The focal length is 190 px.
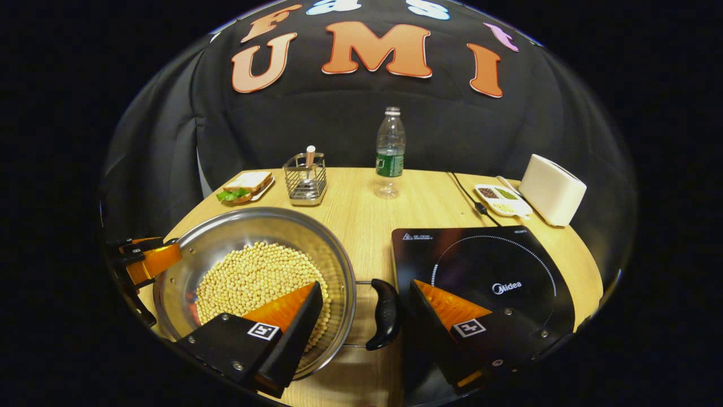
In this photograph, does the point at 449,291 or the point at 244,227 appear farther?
the point at 244,227

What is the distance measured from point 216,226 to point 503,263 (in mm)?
420

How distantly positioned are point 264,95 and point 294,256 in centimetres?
66.8

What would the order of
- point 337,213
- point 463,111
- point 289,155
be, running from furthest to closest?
1. point 289,155
2. point 463,111
3. point 337,213

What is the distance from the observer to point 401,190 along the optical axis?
46.1 centimetres

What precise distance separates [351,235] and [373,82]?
528mm

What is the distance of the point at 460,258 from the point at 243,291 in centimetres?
28.0

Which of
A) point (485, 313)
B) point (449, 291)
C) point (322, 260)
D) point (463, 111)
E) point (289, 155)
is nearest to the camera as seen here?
point (485, 313)

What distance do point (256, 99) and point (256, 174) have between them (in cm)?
38.9

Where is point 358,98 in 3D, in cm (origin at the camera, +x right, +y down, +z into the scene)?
(-1.4, -39.9, 48.6)

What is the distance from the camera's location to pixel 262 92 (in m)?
0.47

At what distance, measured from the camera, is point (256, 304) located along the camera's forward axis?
159mm

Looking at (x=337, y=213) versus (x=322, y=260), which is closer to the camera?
(x=322, y=260)

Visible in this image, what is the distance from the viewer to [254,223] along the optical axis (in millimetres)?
242

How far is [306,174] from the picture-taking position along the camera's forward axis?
1.232 ft

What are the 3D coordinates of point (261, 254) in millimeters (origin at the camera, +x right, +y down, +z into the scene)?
(-151, 78, 231)

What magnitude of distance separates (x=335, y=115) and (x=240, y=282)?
582 mm

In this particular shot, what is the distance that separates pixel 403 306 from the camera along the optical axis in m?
0.14

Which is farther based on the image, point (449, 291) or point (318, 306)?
point (449, 291)

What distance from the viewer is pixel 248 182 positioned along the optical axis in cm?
39.0

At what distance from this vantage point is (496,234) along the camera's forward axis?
0.23 meters

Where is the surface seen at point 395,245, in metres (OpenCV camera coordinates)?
(0.041, 0.055, 0.225)

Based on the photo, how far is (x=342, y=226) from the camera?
0.33 m
